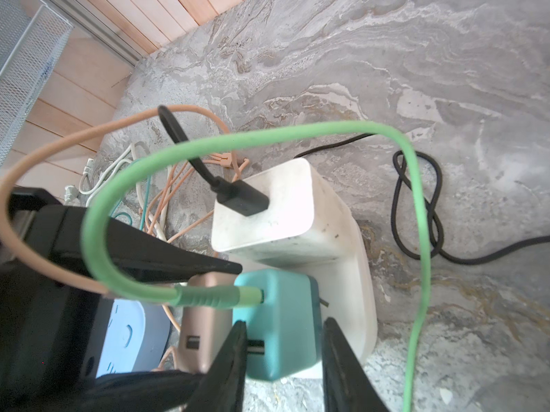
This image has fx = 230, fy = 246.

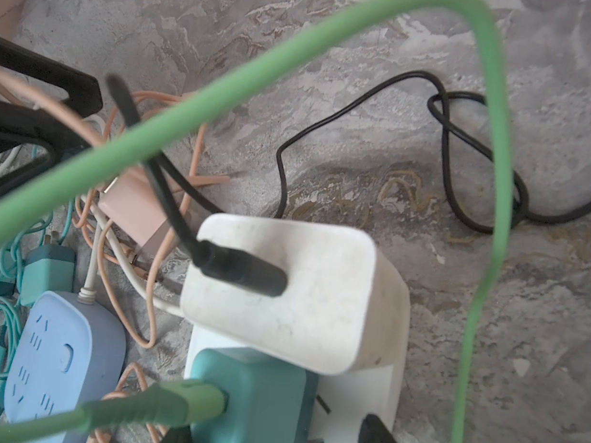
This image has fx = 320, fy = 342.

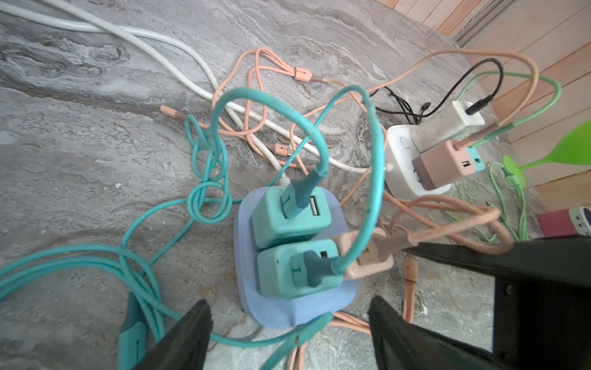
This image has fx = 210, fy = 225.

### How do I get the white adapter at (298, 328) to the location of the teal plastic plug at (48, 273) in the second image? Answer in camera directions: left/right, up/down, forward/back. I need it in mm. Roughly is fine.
194 left, 2 up and 188 forward

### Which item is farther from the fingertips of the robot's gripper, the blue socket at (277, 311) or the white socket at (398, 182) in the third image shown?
white socket

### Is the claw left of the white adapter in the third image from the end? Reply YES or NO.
YES.

